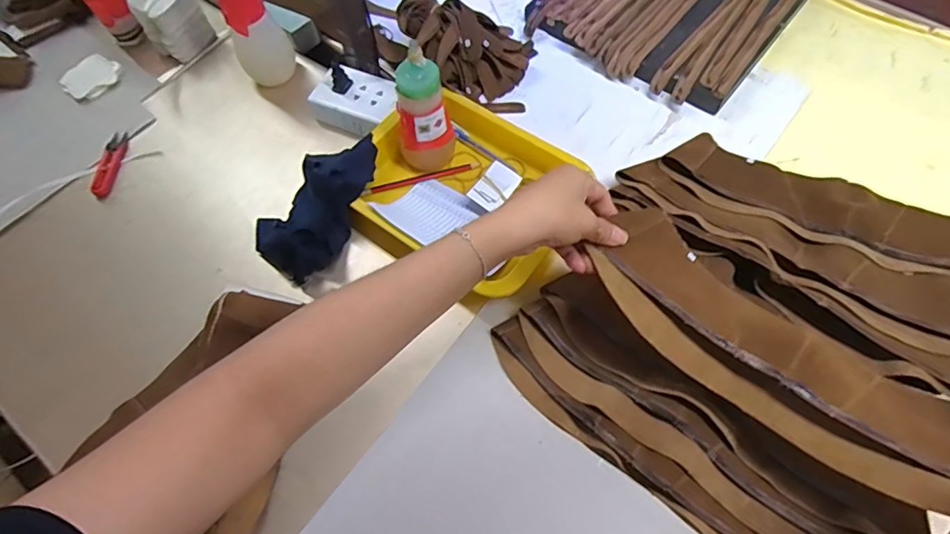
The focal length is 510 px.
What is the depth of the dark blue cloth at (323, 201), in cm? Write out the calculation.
Edge pixels: (371, 134), (272, 267)
Real size ≈ 18.5 cm
Size in pixels = √((371 - 272)² + (267 - 134)²) = 166 px
Depth = focal length · real size / size in pixels = 510 · 18.5 / 166 = 56.8 cm
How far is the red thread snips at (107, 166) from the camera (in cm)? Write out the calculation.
Edge pixels: (125, 132), (97, 199)
Real size ≈ 9.2 cm
Size in pixels = √((125 - 97)² + (199 - 132)²) = 73 px
Depth = focal length · real size / size in pixels = 510 · 9.2 / 73 = 64.3 cm
